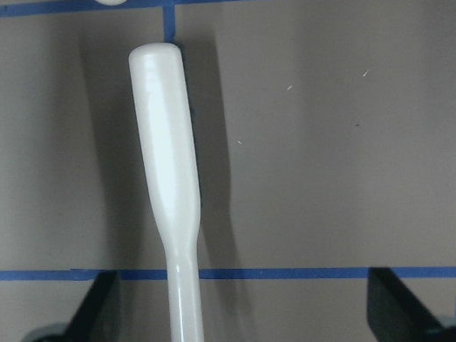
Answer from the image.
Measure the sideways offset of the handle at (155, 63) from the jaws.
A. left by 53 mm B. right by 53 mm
A
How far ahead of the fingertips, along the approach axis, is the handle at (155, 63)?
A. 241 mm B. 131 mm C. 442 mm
B
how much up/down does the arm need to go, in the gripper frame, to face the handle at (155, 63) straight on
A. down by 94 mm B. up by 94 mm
B
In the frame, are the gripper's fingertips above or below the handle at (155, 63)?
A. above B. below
B
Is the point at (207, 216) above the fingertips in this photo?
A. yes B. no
A
